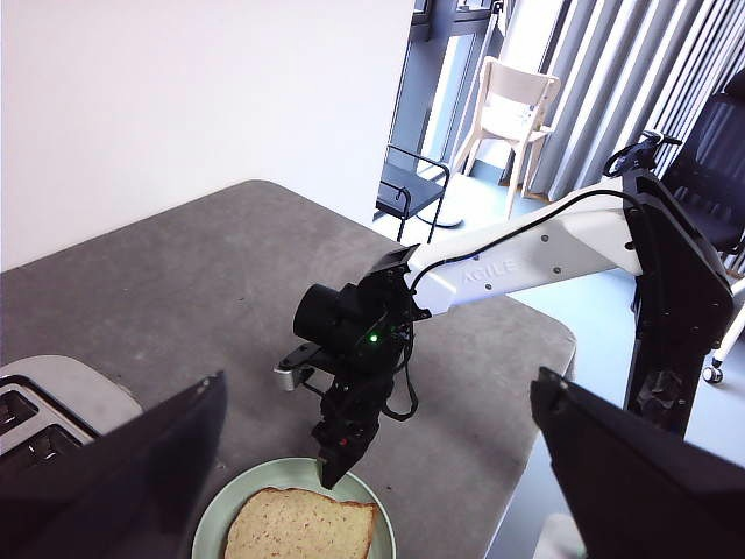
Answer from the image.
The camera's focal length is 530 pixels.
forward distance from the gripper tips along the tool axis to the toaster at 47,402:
25.0 centimeters
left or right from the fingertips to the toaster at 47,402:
left
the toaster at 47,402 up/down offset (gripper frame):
down by 17.0 centimeters
